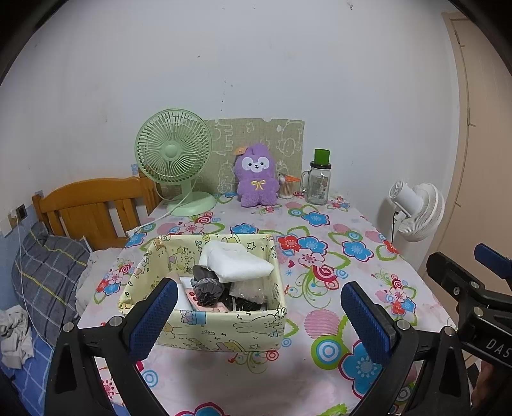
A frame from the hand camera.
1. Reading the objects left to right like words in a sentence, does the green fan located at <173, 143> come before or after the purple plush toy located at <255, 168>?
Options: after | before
before
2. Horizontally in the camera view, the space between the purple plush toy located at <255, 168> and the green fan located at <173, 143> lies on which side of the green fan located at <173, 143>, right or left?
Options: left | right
right
